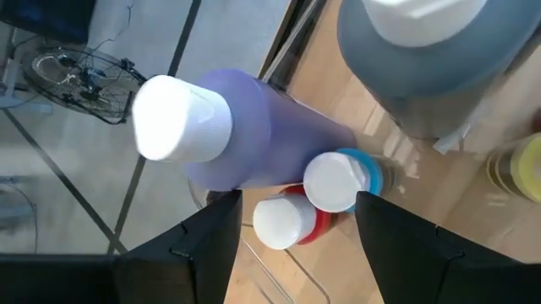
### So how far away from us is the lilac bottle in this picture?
The lilac bottle sits about 92 millimetres away.

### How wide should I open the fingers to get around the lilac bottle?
47 millimetres wide.

